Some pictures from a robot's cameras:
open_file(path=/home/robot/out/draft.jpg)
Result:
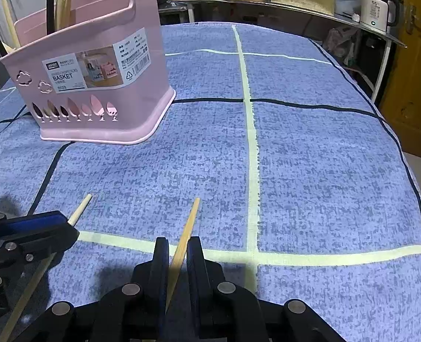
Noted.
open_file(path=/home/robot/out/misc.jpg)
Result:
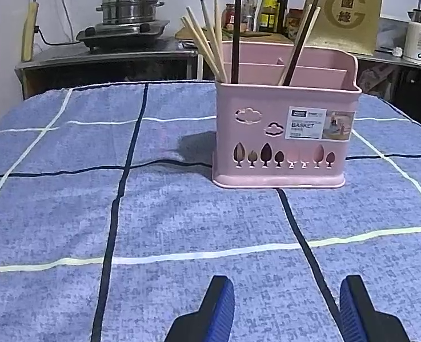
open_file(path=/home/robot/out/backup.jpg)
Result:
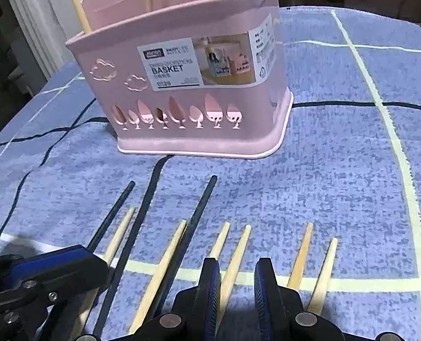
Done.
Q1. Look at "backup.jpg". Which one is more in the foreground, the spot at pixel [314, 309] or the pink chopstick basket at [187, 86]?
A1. spot at pixel [314, 309]

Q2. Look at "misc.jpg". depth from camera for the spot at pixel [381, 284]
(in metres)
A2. 0.236

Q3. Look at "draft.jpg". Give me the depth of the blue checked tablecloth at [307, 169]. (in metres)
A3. 0.158

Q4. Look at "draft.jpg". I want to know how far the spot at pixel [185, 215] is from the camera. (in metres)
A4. 0.138

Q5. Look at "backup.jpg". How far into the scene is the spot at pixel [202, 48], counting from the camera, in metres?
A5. 0.146

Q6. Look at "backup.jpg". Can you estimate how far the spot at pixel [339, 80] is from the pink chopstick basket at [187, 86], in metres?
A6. 0.158

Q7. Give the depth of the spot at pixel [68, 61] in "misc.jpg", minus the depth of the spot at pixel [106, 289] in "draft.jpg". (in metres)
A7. 1.122

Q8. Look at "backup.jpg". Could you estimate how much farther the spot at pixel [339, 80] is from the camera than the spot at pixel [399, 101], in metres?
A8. 0.041

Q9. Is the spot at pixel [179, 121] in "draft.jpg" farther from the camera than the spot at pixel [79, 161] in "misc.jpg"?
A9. no

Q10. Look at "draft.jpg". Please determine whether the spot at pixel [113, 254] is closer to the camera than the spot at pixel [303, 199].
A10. yes

